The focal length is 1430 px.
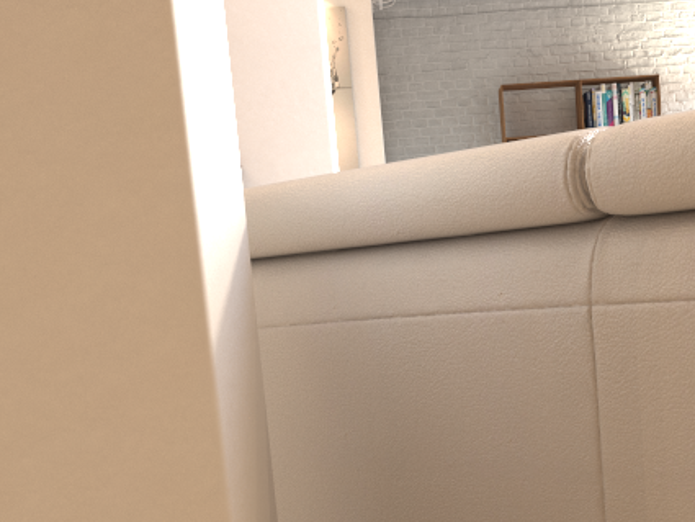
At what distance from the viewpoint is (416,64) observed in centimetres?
1264

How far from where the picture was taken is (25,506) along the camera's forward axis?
137 centimetres

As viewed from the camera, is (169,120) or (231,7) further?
(231,7)

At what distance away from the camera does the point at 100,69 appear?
54.1 inches

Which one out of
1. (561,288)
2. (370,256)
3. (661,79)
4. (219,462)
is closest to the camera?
(219,462)

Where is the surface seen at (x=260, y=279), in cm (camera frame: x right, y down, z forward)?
(-12, 3, 198)

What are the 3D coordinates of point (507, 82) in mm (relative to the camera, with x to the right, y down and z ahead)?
(1380, -1488, 12611)

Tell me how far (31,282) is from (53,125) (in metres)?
0.14

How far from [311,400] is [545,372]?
43 cm

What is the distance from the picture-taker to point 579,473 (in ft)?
4.96

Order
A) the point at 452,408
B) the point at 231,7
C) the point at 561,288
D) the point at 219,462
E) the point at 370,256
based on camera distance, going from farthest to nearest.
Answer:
the point at 231,7 → the point at 370,256 → the point at 452,408 → the point at 561,288 → the point at 219,462

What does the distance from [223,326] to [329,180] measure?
42 cm

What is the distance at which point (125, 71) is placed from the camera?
54.0 inches

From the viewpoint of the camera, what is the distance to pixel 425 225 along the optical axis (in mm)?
1688

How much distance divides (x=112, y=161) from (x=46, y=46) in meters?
0.11

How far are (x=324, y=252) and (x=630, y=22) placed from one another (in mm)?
11128

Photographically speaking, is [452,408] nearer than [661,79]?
Yes

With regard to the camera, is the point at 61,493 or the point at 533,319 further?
the point at 533,319

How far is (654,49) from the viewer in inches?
495

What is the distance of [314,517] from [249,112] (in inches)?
131

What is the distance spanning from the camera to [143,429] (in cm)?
137

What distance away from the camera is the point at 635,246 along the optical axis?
4.79ft

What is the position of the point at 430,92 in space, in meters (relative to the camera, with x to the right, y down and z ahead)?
(0.73, -1.39, 12.63)
